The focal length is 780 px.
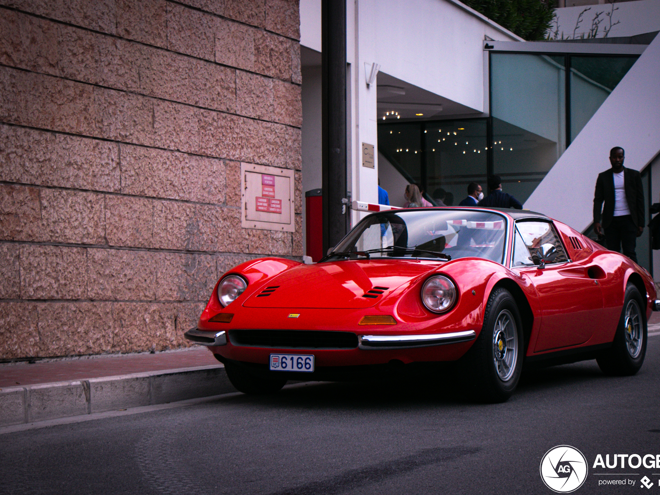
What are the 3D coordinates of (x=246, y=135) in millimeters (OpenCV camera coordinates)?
(-927, -1242, 8675)

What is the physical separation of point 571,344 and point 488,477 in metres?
2.73

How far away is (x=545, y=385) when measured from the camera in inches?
226

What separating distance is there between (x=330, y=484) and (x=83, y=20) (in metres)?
5.53

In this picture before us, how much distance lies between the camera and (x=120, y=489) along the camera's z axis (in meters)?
3.04

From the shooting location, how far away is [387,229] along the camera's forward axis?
5798 millimetres

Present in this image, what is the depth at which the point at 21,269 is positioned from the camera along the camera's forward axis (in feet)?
21.3

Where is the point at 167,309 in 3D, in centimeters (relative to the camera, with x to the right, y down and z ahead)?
(-160, 61, 769)

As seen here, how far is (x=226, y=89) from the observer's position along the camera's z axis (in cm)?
848

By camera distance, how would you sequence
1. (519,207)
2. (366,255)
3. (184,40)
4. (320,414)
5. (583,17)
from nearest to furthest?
(320,414) < (366,255) < (184,40) < (519,207) < (583,17)

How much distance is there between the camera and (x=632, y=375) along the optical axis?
6.26 metres

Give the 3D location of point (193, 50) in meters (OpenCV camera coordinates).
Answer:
(-1.42, -2.04, 8.12)

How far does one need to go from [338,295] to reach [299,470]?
5.39 ft

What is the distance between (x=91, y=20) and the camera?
23.6 ft

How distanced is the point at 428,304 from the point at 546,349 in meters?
1.22

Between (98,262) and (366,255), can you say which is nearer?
(366,255)

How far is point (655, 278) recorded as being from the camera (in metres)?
16.0

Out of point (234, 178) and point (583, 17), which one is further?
point (583, 17)

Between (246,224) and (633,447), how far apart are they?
5.68 meters

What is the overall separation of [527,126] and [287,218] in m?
8.96

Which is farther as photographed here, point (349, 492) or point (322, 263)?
point (322, 263)

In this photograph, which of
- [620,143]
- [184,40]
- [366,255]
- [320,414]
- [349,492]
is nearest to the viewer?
[349,492]

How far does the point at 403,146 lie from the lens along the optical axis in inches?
686
